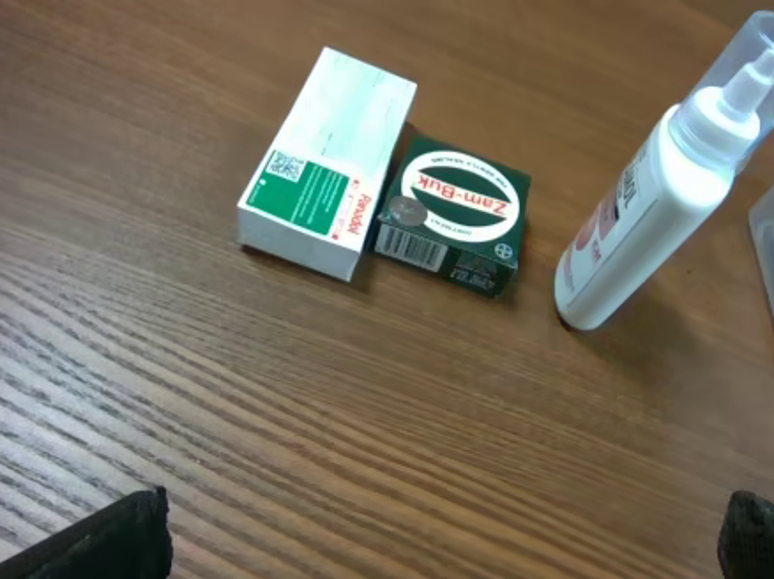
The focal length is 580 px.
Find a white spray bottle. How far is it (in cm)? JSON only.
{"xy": [677, 179], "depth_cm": 20.0}
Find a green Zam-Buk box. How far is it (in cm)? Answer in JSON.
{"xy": [453, 212], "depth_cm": 25.7}
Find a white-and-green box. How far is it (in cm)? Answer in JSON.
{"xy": [311, 195], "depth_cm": 23.6}
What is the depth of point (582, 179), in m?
0.338
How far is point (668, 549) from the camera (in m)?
0.229
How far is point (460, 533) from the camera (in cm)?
20.8
